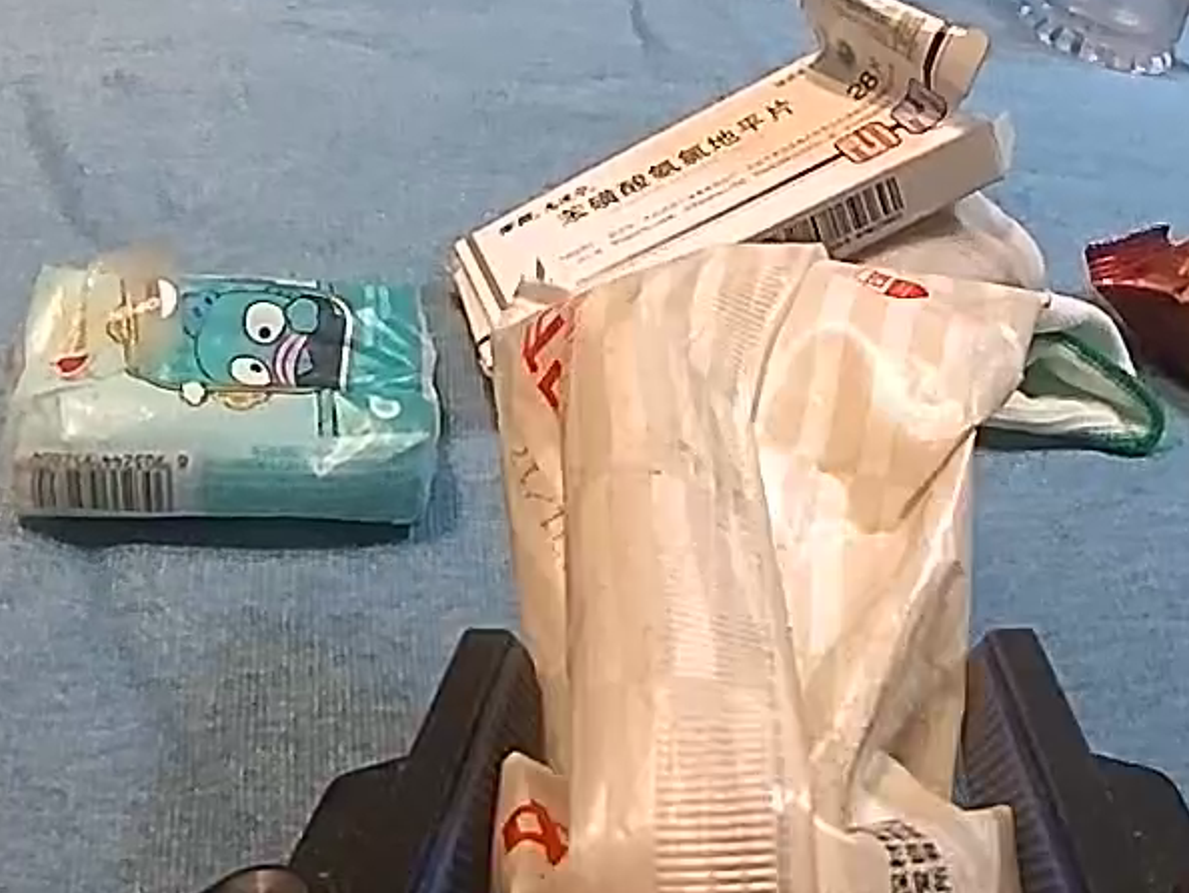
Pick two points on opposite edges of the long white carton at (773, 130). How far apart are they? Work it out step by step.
True size ≈ 12.2 cm
Opposite edges: (452, 267), (988, 39)
Apparent size = √((988 − 452)² + (267 − 39)²) = 582 px
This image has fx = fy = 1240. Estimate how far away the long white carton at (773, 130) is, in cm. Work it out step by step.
Distance = focal length × true size ÷ apparent size = 1240 × 12.2 ÷ 582 = 26.0 cm
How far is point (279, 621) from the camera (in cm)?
18.3
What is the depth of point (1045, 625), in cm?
22.1
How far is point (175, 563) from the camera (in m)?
0.187
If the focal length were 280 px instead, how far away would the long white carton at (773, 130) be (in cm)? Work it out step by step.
Distance = focal length × true size ÷ apparent size = 280 × 12.2 ÷ 582 = 5.9 cm
